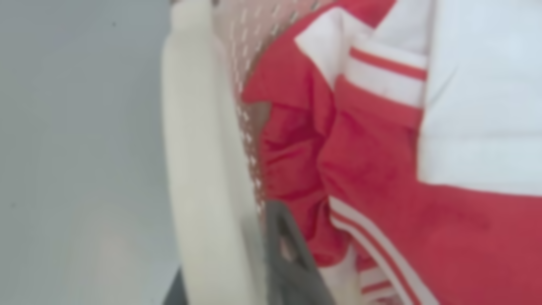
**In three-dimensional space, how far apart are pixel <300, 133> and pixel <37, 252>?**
277 millimetres

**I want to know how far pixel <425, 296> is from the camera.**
143 millimetres

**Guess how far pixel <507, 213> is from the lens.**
127 millimetres

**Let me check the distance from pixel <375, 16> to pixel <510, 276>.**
109 millimetres

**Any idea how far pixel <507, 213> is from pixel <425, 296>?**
42 millimetres

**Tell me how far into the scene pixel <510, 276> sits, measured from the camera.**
130 millimetres

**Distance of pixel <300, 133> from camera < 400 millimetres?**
yes

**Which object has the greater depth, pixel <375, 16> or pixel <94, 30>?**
pixel <94, 30>

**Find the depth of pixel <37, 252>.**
323 millimetres

